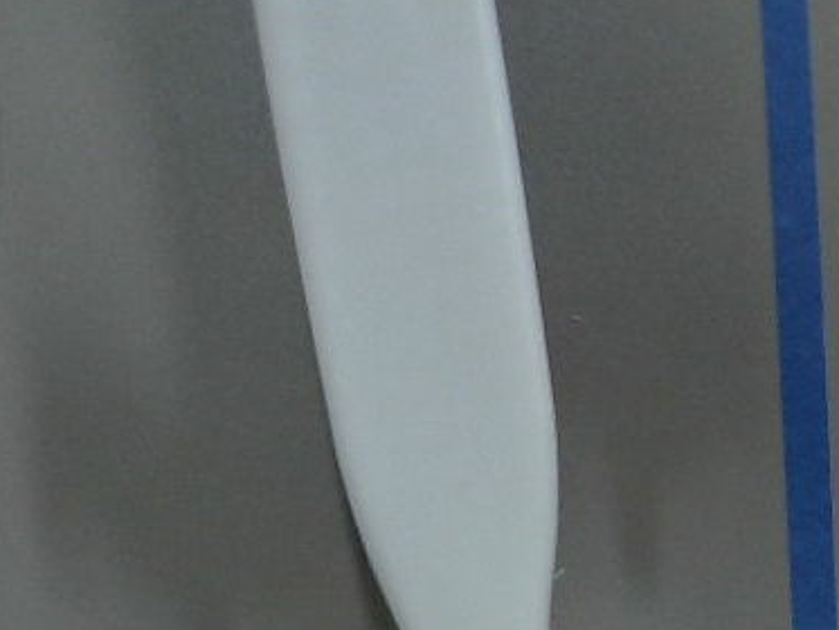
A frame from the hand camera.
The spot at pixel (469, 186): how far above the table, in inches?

1.9 in

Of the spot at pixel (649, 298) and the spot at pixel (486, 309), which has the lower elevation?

The spot at pixel (649, 298)

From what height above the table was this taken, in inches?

8.6 in

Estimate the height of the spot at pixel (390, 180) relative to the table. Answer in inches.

2.0 in

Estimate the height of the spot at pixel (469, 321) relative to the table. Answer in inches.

2.0 in

